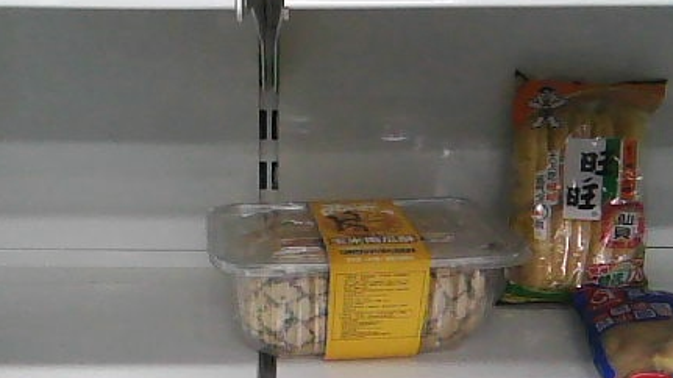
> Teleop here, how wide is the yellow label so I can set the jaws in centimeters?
7.1
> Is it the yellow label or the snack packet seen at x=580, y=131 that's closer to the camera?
yellow label
